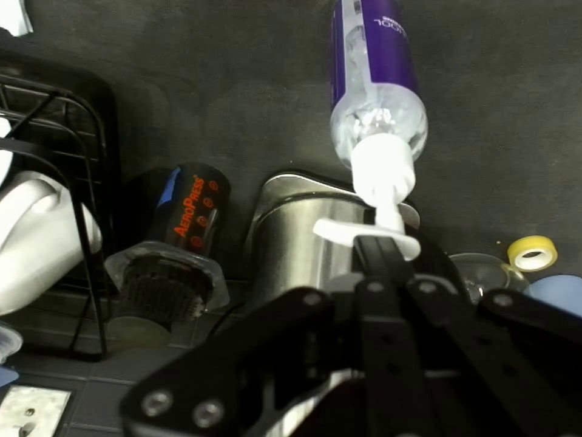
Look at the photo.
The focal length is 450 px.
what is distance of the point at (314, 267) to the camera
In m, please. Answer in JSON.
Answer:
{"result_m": 0.400}
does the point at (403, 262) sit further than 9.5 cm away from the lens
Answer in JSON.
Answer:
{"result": true}
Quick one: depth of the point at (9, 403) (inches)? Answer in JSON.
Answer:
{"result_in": 18.3}
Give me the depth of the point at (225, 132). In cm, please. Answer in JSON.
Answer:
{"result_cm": 40.7}
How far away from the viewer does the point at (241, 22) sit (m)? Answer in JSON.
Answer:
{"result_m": 0.330}
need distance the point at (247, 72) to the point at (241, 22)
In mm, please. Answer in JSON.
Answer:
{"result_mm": 40}
